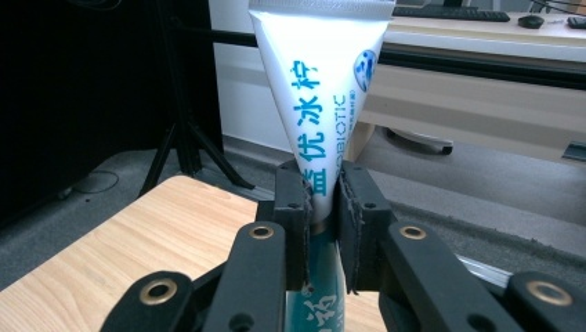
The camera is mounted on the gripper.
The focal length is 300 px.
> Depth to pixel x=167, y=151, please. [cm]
139.3 centimetres.
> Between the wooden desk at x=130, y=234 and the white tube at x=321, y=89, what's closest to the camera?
The white tube.
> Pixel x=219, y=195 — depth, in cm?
49.5 centimetres.
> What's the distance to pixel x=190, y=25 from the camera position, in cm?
119.5 centimetres.
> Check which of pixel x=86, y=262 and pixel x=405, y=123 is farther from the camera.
Pixel x=405, y=123.
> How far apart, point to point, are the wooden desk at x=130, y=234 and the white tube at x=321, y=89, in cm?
43.1 centimetres.
